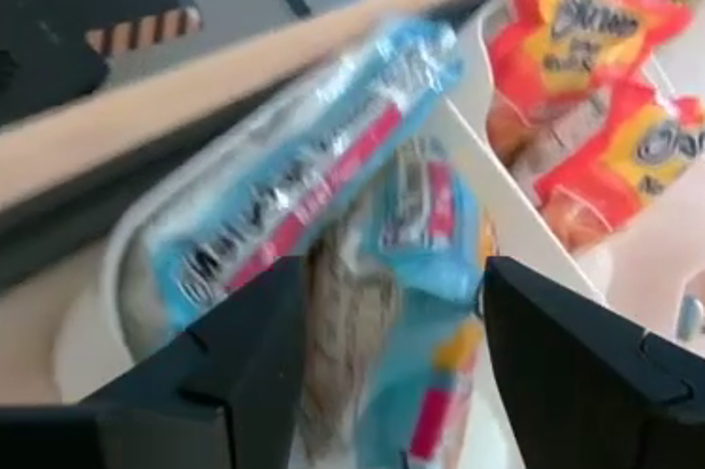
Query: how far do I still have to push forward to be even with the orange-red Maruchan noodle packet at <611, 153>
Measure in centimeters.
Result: Approx. 16 centimeters.
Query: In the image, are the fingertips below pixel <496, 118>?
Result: Yes.
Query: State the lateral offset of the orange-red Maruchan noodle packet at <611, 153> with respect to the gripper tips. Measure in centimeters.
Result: 11 centimeters to the right to line up with the orange-red Maruchan noodle packet at <611, 153>.
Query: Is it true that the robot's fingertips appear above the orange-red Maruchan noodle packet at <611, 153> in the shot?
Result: No.
